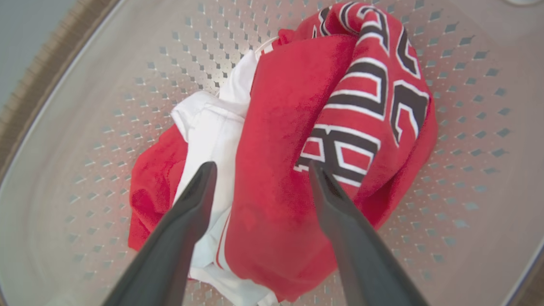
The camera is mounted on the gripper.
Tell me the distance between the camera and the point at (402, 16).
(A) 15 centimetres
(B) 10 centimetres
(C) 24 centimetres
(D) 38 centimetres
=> A
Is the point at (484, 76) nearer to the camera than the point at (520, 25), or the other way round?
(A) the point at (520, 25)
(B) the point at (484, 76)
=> A
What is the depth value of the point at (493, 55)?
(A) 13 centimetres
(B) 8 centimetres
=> A
